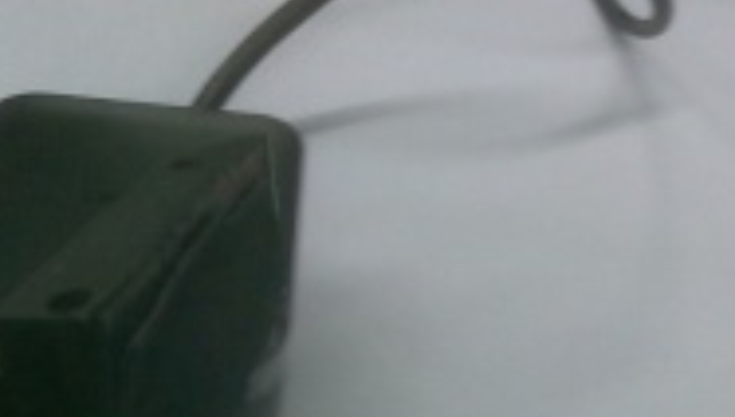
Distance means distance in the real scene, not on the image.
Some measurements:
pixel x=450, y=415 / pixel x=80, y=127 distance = 10.4 cm.
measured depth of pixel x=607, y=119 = 28.1 cm.
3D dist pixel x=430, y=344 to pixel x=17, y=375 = 15.7 cm.
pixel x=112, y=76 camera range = 26.6 cm.
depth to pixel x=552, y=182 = 25.9 cm.
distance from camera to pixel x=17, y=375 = 7.0 cm.
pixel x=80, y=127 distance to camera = 17.4 cm.
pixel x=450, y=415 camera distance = 20.7 cm.
